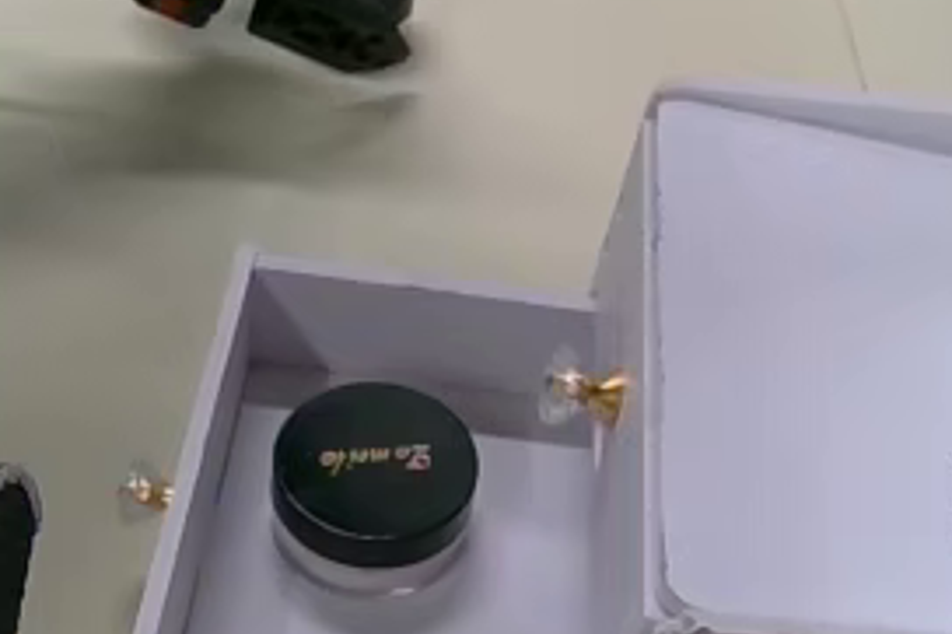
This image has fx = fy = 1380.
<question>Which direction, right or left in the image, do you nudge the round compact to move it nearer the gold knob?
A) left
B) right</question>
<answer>B) right</answer>
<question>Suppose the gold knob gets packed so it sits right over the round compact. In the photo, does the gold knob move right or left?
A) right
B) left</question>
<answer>B) left</answer>
